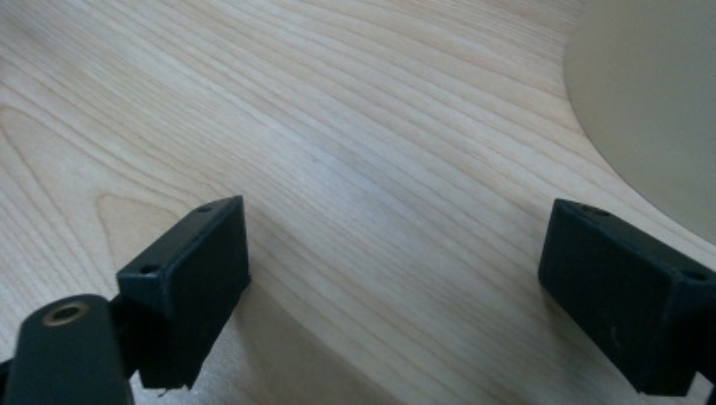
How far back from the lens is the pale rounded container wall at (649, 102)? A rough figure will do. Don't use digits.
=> ten centimetres
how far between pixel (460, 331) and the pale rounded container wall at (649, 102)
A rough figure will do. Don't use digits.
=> eight centimetres
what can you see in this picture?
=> two black gripper fingers, a light wood-grain surface and part of a pale rounded object.
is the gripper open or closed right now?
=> it's open, with a wide gap between the two fingers.
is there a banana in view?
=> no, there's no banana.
